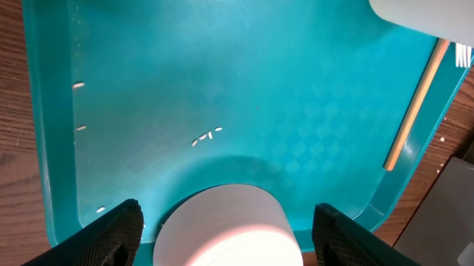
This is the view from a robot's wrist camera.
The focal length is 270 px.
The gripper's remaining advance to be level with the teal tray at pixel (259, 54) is 0.103 meters.
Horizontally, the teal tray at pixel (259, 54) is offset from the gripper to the right.
